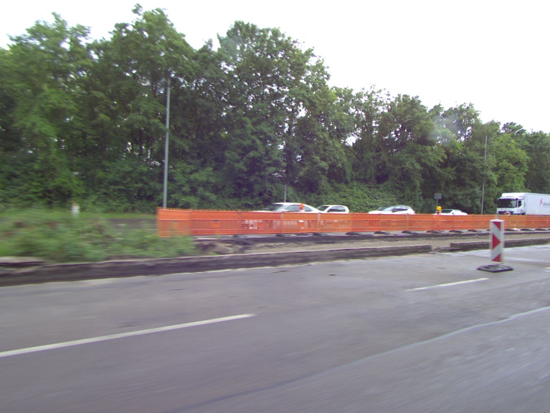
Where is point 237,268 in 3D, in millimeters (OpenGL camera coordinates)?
(-934, -1479, -8711)

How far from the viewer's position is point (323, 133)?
33336mm

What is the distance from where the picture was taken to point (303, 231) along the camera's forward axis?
55.3 ft

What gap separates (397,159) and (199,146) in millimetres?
23405

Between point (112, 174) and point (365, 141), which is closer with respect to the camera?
point (112, 174)

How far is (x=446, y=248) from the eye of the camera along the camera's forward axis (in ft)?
44.2

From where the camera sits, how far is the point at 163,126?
25.5 meters

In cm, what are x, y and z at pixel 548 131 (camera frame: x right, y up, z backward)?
(4582, 1218, -6127)

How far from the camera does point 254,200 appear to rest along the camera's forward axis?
104 ft

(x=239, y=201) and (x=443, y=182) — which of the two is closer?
(x=239, y=201)

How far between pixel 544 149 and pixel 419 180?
29331mm

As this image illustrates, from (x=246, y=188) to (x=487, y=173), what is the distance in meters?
33.4

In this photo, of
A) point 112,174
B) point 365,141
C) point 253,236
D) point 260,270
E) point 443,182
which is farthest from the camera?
point 443,182

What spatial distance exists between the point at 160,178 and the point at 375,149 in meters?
31.3

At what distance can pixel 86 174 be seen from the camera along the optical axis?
27043mm

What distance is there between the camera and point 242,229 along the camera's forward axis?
14.8 metres

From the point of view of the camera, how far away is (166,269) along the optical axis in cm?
833

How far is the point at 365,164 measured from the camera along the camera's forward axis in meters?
41.4

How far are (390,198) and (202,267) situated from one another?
33.4 m

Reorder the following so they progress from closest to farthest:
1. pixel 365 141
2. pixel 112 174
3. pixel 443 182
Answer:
pixel 112 174
pixel 365 141
pixel 443 182

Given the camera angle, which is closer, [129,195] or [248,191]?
[129,195]

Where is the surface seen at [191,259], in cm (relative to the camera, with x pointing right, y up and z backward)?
(-205, -126, -858)

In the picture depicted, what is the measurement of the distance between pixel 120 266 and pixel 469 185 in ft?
149
